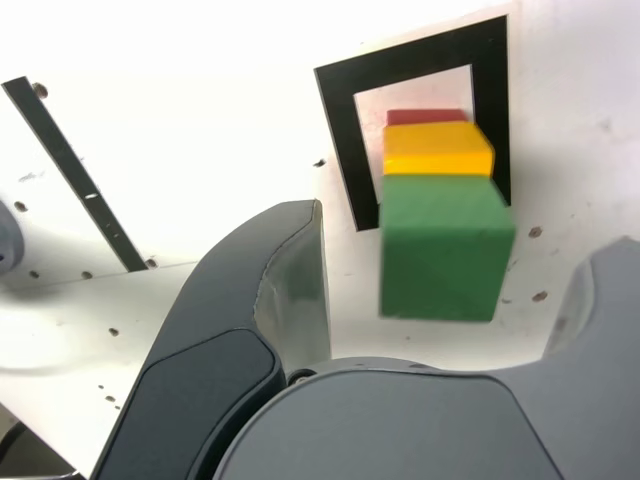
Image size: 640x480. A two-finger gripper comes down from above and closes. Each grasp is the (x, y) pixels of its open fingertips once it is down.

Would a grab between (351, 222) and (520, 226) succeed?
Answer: Yes

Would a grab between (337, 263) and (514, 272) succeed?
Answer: Yes

